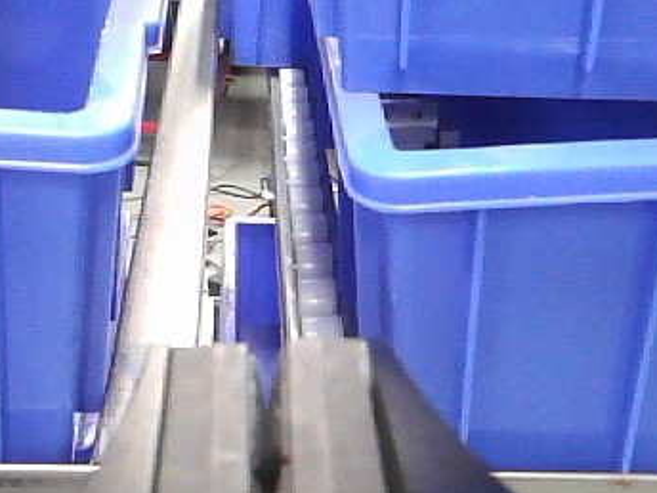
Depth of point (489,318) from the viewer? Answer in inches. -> 14.6
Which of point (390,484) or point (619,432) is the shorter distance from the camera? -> point (390,484)
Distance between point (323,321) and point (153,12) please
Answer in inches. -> 7.1
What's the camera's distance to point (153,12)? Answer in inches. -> 16.0
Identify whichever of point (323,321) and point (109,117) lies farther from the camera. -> point (323,321)
